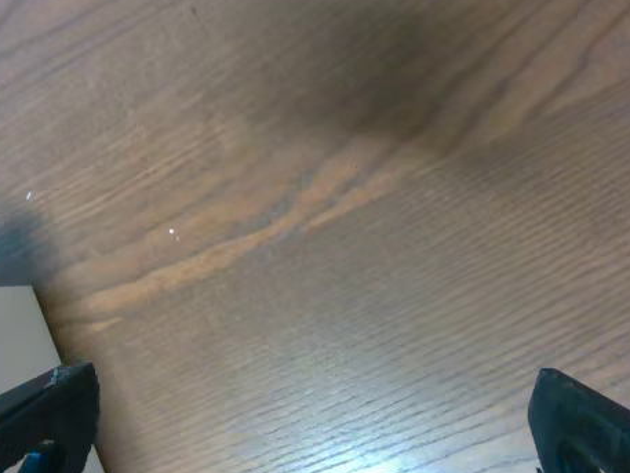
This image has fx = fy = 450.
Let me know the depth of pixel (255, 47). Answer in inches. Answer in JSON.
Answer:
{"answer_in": 11.6}
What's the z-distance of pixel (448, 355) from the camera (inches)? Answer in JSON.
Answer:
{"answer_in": 10.0}
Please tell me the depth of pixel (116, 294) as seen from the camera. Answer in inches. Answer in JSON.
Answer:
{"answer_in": 12.0}
